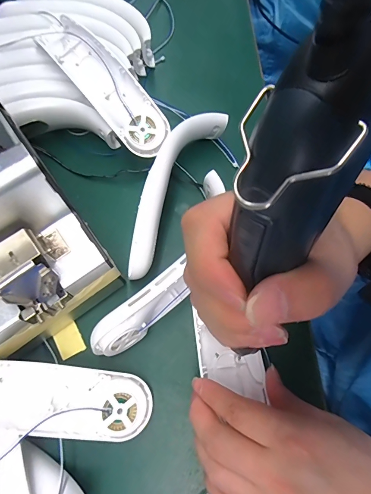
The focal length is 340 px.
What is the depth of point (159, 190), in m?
0.325
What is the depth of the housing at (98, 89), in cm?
35.2
